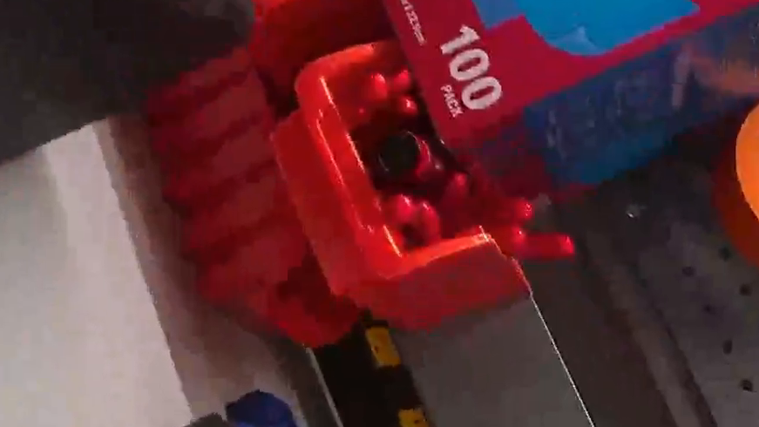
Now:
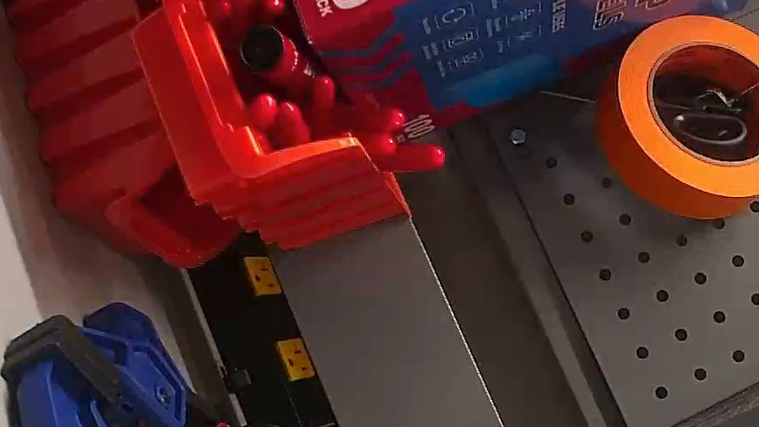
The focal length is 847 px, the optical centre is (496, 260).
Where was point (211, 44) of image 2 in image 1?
[348, 148]
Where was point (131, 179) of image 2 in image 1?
[268, 268]
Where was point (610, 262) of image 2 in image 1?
[732, 334]
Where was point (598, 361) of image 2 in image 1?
out of view
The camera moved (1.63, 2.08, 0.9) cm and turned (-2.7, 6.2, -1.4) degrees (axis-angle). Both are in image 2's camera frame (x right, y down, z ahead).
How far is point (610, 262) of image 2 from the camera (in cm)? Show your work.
Same point in image 1: (732, 334)
Lens distortion: small
Corrected for the turn = (732, 334) rotated by (2.7, -6.2, 1.4) degrees = (634, 297)
Disparity in y = 297 - 262 = 35 px
Pixels from centre = 297 - 260 = 37 px
Depth = (focal length × move down - pixels from centre × move ahead) / disparity = (847 × 2.08 - 37 × 0.9) / 35 = (1761.76 - 33.3) / 35 = 1728.46 / 35 = 49.4 cm
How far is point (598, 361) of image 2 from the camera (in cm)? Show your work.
Same point in image 1: out of view, so can't triangulate
Depth by eye ≈ 49.4 cm
